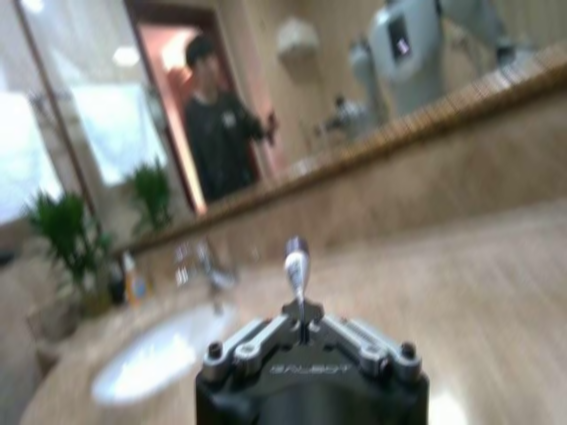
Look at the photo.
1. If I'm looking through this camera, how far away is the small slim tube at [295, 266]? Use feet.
The small slim tube at [295, 266] sits about 0.8 feet away.
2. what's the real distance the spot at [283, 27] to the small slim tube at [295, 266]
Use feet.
That's roughly 9.5 feet.
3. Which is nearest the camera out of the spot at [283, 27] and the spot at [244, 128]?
Looks like the spot at [244, 128].
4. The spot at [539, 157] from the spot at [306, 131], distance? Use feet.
~8.1 feet
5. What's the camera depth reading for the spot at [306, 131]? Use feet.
The spot at [306, 131] sits about 9.2 feet away.
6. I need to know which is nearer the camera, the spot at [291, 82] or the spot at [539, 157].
Looks like the spot at [539, 157].
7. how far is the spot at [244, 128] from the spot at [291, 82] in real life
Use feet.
About 3.4 feet apart.
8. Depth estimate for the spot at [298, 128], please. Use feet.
I'd say 8.9 feet.
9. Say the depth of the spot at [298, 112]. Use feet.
I'd say 9.0 feet.
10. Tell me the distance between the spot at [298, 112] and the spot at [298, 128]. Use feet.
About 0.4 feet apart.
